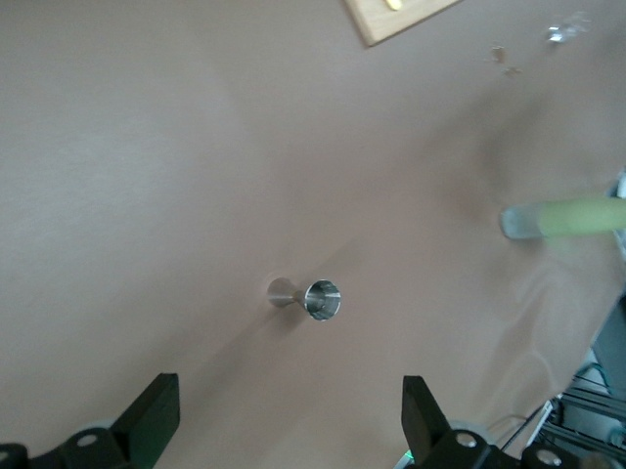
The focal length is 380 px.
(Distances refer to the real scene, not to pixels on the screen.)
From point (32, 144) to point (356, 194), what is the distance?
42.4 centimetres

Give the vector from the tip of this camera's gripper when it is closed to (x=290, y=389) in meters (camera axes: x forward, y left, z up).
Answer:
(0.372, 0.027, -0.152)

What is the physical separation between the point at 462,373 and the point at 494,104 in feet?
1.846

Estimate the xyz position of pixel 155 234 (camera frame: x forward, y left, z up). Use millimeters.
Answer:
(454, 194, 6)

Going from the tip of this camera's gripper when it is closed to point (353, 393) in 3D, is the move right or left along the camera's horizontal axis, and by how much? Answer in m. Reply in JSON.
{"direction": "right", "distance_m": 0.069}

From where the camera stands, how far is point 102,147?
0.428 metres

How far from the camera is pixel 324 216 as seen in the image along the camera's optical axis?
578 millimetres

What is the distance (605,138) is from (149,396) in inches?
52.20

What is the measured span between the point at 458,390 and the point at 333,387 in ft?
0.940

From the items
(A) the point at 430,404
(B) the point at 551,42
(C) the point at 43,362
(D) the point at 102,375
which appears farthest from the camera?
(B) the point at 551,42

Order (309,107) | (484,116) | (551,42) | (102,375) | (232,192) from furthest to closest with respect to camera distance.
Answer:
1. (551,42)
2. (484,116)
3. (309,107)
4. (232,192)
5. (102,375)

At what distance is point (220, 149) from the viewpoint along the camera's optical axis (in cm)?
50.0

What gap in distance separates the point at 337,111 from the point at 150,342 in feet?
1.396

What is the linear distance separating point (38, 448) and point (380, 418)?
458 mm

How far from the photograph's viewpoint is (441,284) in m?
0.702

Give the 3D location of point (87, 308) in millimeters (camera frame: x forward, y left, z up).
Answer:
(414, 252, -77)

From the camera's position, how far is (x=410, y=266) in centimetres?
66.4

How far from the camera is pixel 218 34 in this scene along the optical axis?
19.85 inches

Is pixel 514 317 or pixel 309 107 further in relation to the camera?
pixel 514 317

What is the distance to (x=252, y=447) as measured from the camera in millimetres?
504

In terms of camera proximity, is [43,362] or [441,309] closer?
[43,362]

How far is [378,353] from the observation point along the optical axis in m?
0.620

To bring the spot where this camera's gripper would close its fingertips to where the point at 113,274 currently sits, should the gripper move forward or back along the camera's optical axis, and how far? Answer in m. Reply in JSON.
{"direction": "forward", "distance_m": 0.265}

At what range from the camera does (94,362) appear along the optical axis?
41.5cm

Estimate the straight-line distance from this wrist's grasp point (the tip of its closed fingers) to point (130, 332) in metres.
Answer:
0.343

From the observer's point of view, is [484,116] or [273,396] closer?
[273,396]

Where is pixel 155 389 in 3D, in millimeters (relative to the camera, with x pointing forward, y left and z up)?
(134, 57, -54)
